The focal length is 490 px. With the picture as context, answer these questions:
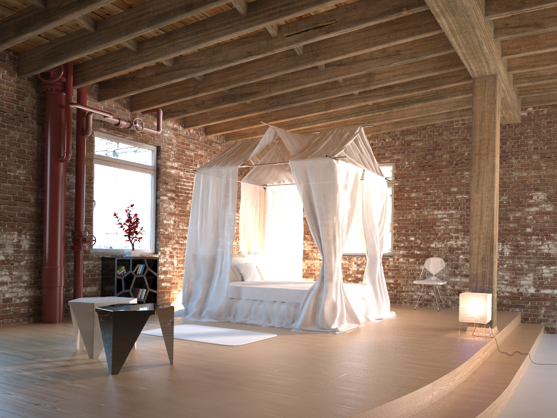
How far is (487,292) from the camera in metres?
5.75

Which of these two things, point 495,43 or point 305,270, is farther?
point 305,270

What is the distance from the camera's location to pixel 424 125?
355 inches

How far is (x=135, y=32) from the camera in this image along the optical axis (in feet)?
17.6

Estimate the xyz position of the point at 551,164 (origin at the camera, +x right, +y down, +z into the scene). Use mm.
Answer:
(4391, -713, 7842)

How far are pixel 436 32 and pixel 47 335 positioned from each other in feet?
17.6

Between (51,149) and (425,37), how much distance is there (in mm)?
4845

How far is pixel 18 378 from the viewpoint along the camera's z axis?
3614mm

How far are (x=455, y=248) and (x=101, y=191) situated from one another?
5.92 m

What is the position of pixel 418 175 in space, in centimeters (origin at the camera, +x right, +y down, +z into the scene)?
(256, -61, 901)

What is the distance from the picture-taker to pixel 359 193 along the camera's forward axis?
7.70 meters

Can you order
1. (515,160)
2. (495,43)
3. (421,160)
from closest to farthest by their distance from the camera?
1. (495,43)
2. (515,160)
3. (421,160)

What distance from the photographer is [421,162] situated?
8989 millimetres

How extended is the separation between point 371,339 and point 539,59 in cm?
427

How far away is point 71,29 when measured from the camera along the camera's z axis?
5863 millimetres

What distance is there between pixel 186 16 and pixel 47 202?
9.97 ft

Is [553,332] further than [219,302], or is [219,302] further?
[553,332]

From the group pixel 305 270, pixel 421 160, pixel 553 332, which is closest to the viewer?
pixel 553 332

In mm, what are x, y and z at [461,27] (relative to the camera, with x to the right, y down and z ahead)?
(1734, -1726, 4781)

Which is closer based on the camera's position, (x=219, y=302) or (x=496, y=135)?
(x=496, y=135)

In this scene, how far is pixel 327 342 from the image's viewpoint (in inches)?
200

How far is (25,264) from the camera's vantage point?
6.36 metres

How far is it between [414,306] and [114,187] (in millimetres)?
5460
